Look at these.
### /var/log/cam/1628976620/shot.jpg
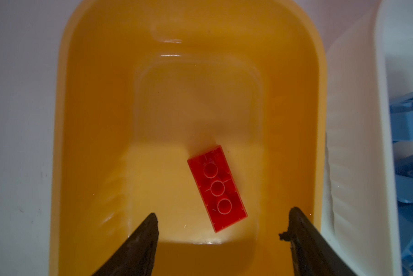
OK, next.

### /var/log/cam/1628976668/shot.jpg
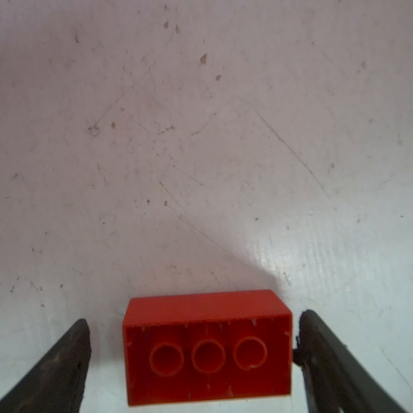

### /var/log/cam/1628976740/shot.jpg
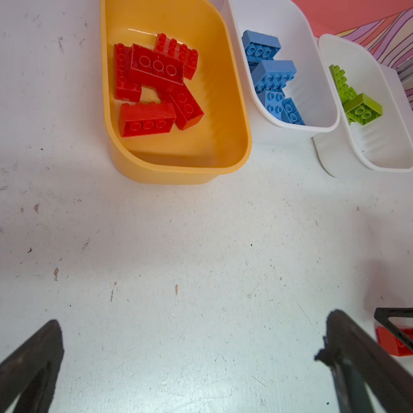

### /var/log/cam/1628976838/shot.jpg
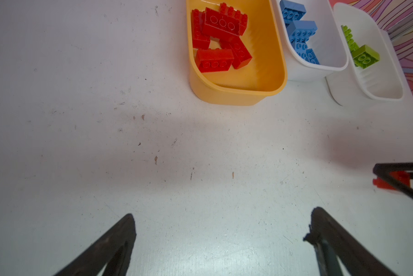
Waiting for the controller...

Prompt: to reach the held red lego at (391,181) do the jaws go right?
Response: yes

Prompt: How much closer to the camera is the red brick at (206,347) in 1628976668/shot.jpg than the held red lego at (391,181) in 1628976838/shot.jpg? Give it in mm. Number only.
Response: 124

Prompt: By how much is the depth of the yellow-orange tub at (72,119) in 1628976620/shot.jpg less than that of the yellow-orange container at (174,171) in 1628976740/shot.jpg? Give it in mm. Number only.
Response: 124

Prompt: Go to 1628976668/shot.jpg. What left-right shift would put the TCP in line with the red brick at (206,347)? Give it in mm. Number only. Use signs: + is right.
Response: 14

